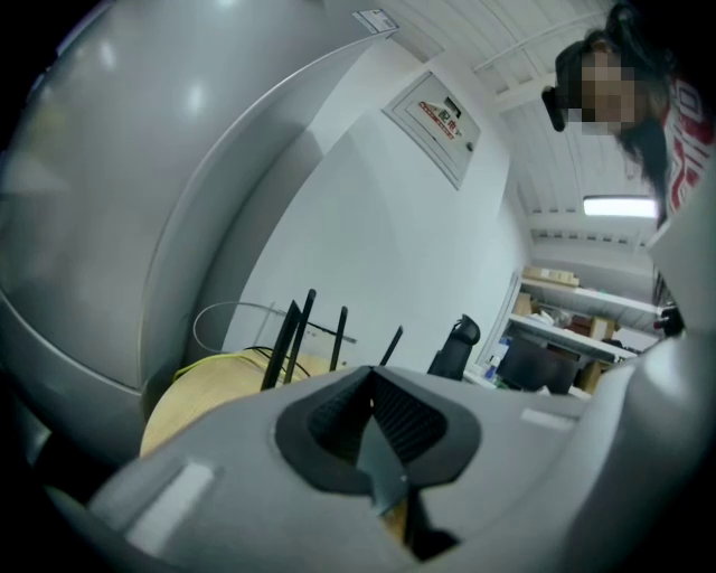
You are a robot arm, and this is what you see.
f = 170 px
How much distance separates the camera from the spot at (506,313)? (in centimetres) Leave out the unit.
133.0

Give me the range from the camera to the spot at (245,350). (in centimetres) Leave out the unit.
32.1

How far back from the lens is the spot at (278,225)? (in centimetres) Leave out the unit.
41.2

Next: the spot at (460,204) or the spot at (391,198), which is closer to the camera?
spot at (391,198)

